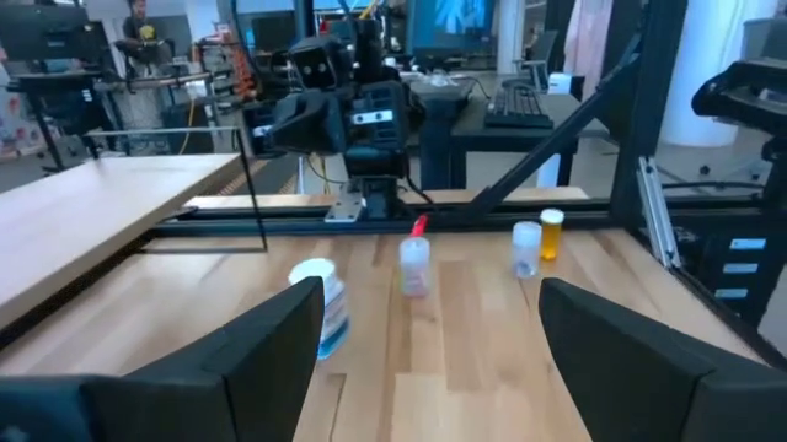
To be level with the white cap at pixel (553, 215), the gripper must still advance 37 cm.
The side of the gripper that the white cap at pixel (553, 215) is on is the right.
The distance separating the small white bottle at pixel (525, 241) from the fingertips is 38 cm.
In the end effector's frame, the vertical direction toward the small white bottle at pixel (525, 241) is down.
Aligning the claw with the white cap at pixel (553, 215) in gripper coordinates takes 18 cm right and 10 cm down.
